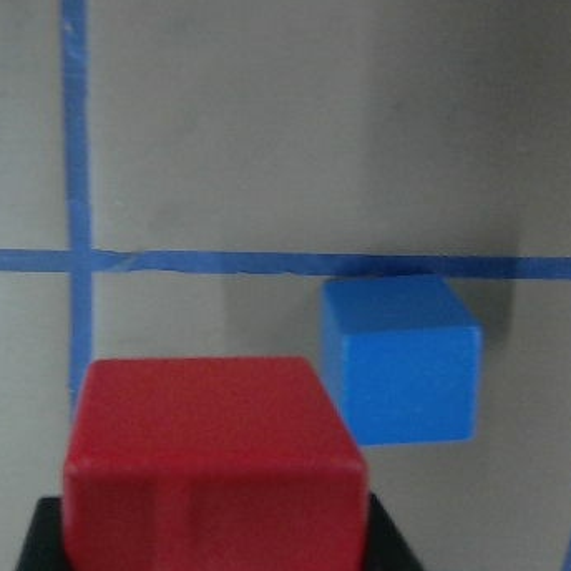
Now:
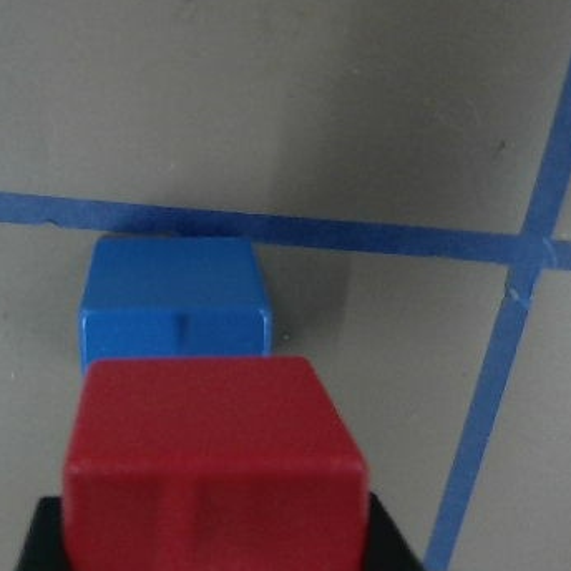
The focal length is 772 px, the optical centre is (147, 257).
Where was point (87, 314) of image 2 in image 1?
[350, 337]
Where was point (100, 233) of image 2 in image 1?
[325, 278]
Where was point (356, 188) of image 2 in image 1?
[520, 232]
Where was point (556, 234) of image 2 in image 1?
out of view
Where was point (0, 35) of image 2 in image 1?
[258, 142]
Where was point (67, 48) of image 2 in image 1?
[306, 147]
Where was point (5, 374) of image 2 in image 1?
hidden
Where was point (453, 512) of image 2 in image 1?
out of view
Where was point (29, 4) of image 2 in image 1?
[280, 119]
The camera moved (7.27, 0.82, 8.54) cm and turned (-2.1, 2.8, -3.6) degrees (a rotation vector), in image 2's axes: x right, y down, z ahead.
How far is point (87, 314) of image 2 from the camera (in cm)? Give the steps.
Match in image 1: (350, 337)
Lens distortion: small
Without the rotation = (350, 337) rotated by (2.1, -2.8, 3.6) degrees = (305, 319)
Disparity in x = 305 - 87 = 218 px
Pixels from centre = 305 - 147 = 158 px
Depth = (focal length * move right - pixels from centre * move ahead) / disparity = (772 * 7.27 - 158 * 8.54) / 218 = (5612.44 - 1349.32) / 218 = 4263.12 / 218 = 19.6 cm
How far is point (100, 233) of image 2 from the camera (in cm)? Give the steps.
Match in image 1: (325, 278)
Lens distortion: small
Without the rotation = (325, 278) rotated by (2.1, -2.8, 3.6) degrees = (285, 259)
Disparity in x = 285 - 100 = 185 px
Pixels from centre = 285 - 147 = 138 px
Depth = (focal length * move right - pixels from centre * move ahead) / disparity = (772 * 7.27 - 138 * 8.54) / 185 = (5612.44 - 1178.52) / 185 = 4433.92 / 185 = 24.0 cm
